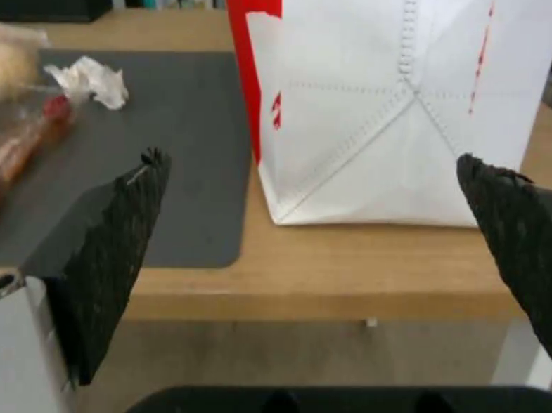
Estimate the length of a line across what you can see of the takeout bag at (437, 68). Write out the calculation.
Physical span: about 23.1 cm
Edges: (242, 68), (549, 68)
Span in pixels = 549 - 242 = 307 px
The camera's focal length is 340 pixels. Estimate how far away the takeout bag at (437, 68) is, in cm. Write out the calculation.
Distance from the camera = focal length * physical span / span in pixels = 340 * 23.1 / 307 = 25.6 cm
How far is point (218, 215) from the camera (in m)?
0.30
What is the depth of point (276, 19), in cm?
24.9
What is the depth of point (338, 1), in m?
0.24
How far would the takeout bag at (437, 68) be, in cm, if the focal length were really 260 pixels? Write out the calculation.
Distance from the camera = focal length * physical span / span in pixels = 260 * 23.1 / 307 = 19.6 cm
